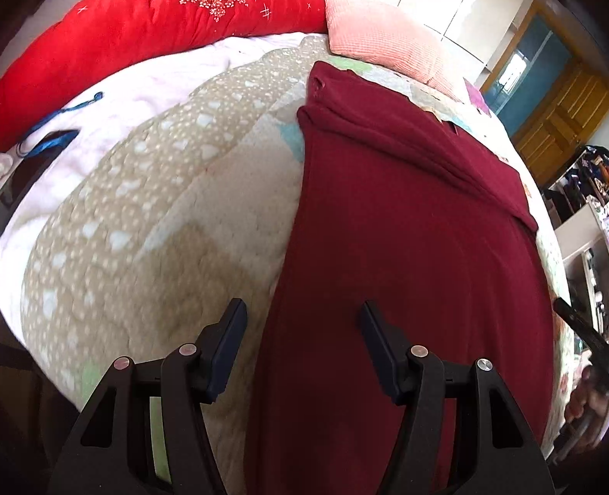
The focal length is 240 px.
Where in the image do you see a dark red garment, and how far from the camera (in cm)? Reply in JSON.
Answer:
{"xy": [401, 246], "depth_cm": 15.7}

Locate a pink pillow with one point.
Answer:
(382, 39)

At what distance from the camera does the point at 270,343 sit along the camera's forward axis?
11.2 cm

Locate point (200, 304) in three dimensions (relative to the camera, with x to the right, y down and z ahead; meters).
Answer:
(-0.054, 0.029, 0.112)

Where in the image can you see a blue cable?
(38,150)

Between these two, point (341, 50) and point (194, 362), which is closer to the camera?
point (194, 362)

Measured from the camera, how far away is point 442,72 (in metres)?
0.376

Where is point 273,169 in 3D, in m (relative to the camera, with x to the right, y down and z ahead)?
(-0.023, -0.058, 0.167)

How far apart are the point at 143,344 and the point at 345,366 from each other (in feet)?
0.357

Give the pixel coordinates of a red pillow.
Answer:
(130, 46)

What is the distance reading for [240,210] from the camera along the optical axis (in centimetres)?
14.2

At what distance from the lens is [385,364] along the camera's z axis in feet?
0.247

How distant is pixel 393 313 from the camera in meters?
0.134

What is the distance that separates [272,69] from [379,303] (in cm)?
31.9

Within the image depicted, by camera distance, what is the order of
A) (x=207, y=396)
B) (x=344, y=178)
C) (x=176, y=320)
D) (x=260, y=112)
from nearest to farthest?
(x=207, y=396)
(x=176, y=320)
(x=344, y=178)
(x=260, y=112)

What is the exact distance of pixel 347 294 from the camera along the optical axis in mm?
133

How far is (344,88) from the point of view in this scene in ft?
0.724

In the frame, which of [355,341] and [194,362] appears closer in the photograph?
[194,362]

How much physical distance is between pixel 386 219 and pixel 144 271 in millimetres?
163

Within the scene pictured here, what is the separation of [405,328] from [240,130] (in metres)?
0.198

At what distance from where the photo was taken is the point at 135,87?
7.74 inches
